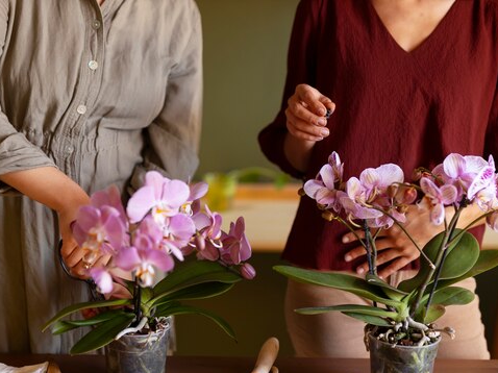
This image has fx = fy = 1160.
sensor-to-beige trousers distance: 2.15 m
